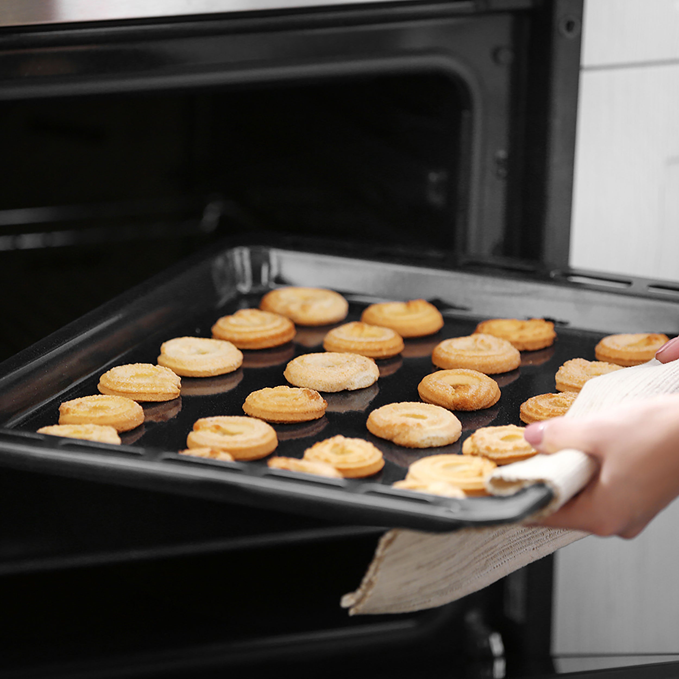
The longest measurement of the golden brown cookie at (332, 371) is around seven centimetres.
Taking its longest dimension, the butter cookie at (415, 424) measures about six centimetres.
